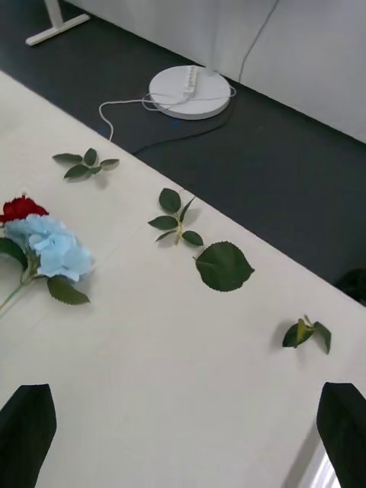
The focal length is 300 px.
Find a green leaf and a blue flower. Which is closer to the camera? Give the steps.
Green leaf: at (220, 267), depth ~ 53.4 cm
Blue flower: at (56, 249), depth ~ 48.3 cm
Depths: 48.3 < 53.4
Closer to the camera: blue flower
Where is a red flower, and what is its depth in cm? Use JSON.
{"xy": [23, 207], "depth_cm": 53.3}
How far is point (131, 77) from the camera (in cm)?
211.5
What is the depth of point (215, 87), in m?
1.995
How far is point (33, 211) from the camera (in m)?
0.539
